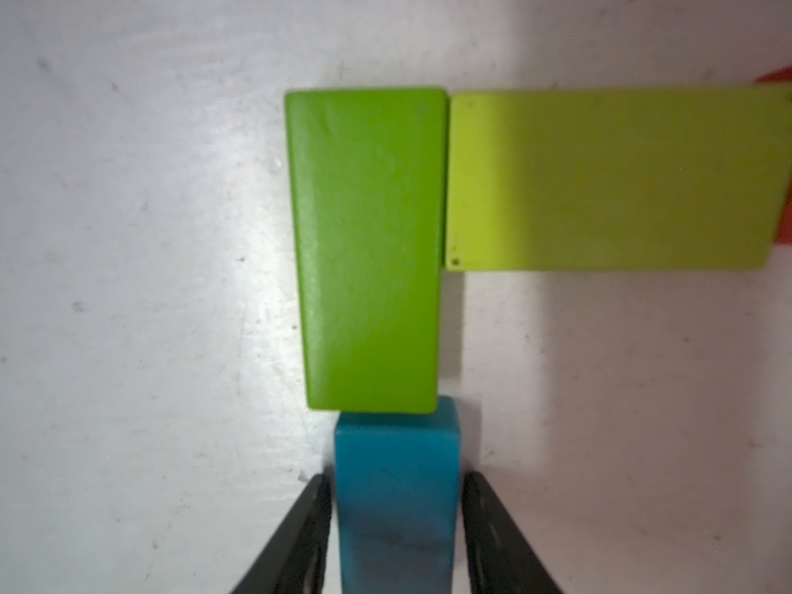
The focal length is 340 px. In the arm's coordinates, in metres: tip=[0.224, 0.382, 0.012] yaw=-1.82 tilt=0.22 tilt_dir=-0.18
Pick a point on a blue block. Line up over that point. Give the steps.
Blue block: at (396, 442)
Spot straight below the gripper: (403, 492)
Offset right in the picture ≈ -0.001 m
Offset up in the picture ≈ 0.024 m
Picture right, in the arm's axes = (cos(yaw), sin(yaw)) = (cos(-1.82), sin(-1.82)) = (-0.247, -0.969)
Picture up, in the arm's axes = (-sin(yaw), cos(yaw)) = (0.969, -0.247)
Move = offset right · picture right + offset up · picture up = -0.001 · (-0.247, -0.969) + 0.024 · (0.969, -0.247) = (0.024, -0.005) m
New position = tip + move = (0.224, 0.382) + (0.024, -0.005) = (0.248, 0.377) m
Length of the move = √(0.024² + (-0.005)²) = 0.025 m
Lined up already (within 0.02 m)? 0.025 ≥ 0.02, so no
